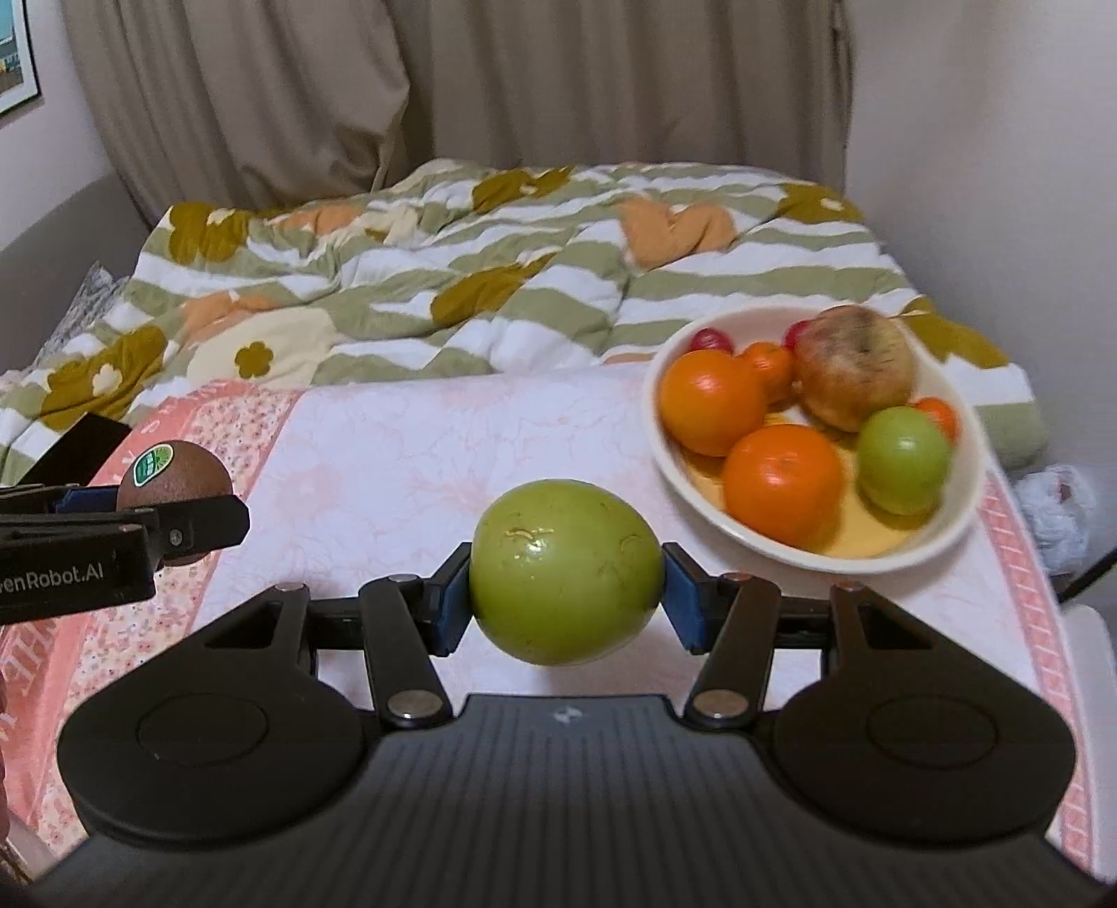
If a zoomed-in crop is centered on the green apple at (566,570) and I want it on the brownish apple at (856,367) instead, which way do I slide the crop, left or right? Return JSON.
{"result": "right"}
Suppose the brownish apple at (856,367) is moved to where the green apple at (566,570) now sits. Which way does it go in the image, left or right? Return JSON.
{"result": "left"}
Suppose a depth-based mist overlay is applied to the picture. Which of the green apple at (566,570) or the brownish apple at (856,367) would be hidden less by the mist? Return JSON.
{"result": "the green apple"}
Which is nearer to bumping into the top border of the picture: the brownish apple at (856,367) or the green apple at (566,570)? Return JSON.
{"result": "the brownish apple"}
